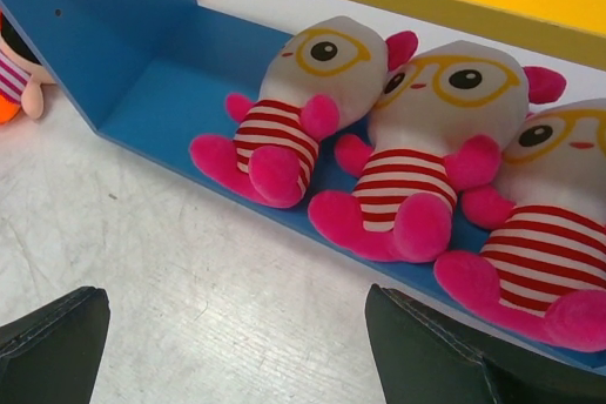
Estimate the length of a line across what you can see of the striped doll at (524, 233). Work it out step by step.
Real span ≈ 15.5 cm
Edge pixels: (524, 123), (524, 335)
Span in pixels = 335 - 123 = 212 px
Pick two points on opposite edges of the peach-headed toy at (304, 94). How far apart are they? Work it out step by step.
Real span ≈ 17.1 cm
Edge pixels: (232, 190), (358, 24)
Span in pixels = sqrt((358 - 232)^2 + (190 - 24)^2) = 208 px
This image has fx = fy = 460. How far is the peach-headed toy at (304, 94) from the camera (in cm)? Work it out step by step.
Distance = focal length * real span / span in pixels = 460 * 17.1 / 208 = 37.8 cm
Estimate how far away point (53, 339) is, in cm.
10.7
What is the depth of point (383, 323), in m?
0.133
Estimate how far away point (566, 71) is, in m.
0.434
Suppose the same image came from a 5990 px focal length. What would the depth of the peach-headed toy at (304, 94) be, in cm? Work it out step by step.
Distance = focal length * real span / span in pixels = 5990 * 17.1 / 208 = 492.4 cm
